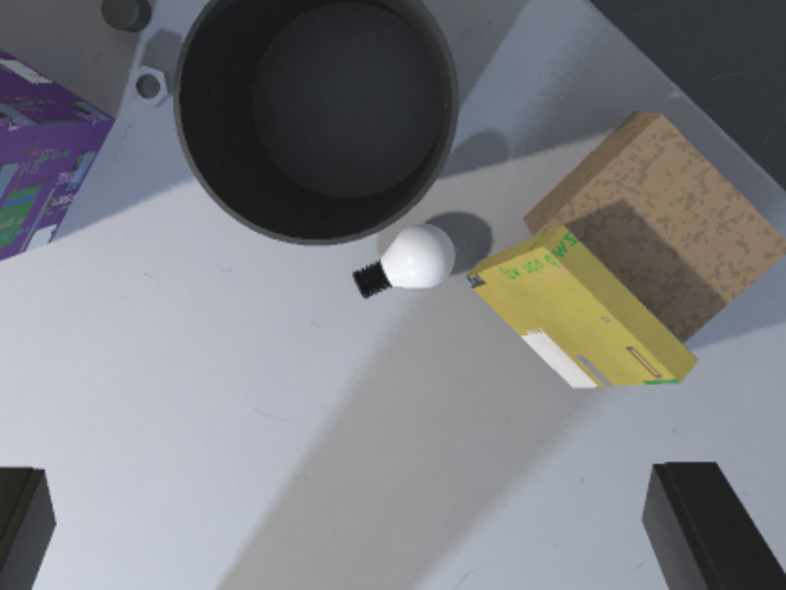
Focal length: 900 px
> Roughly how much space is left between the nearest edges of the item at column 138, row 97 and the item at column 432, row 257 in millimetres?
112
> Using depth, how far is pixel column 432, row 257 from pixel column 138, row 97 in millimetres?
146
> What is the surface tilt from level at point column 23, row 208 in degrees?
90
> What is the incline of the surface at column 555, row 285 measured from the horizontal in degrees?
63
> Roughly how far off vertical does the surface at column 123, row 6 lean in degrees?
89
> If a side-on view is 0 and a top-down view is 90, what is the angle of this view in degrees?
77
